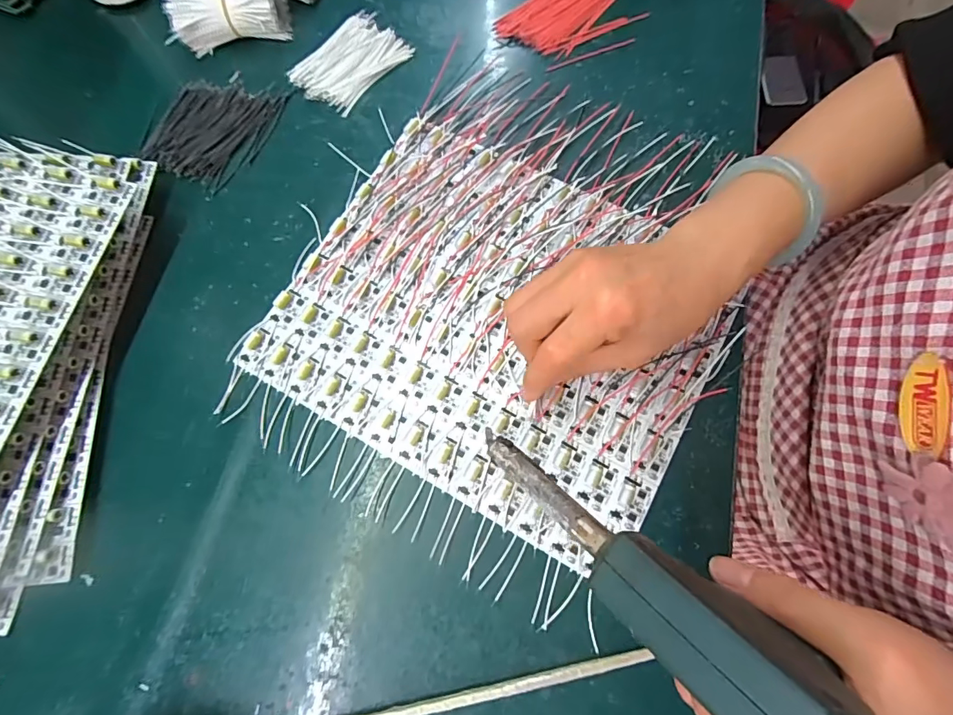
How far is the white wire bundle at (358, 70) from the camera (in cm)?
38.3
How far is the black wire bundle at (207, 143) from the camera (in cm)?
36.8
